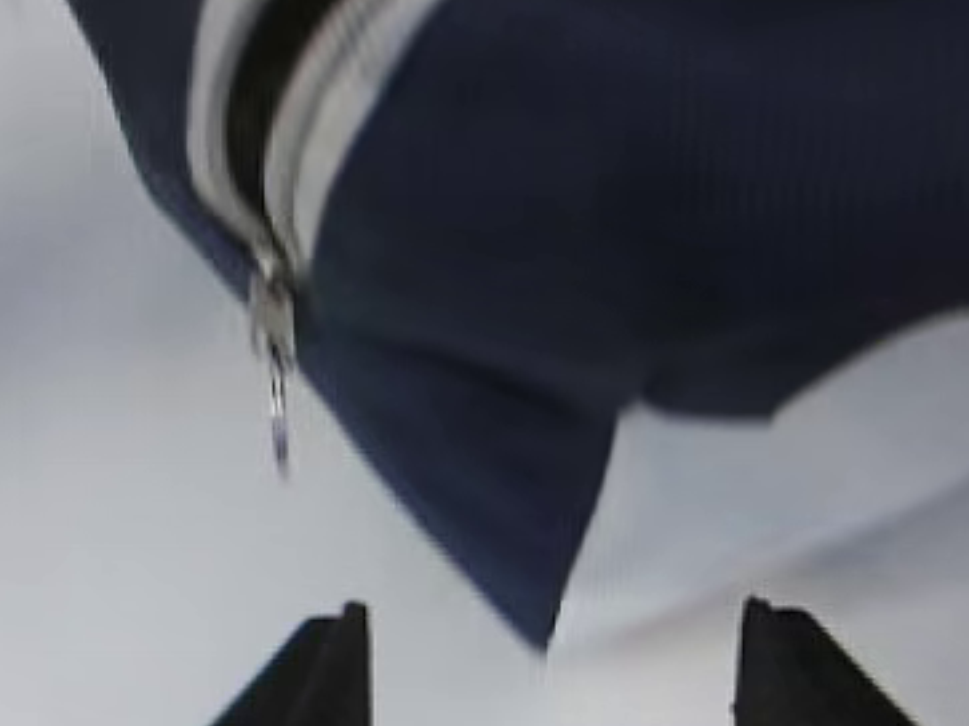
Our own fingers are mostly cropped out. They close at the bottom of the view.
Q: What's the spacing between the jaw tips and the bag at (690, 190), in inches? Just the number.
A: 2.0
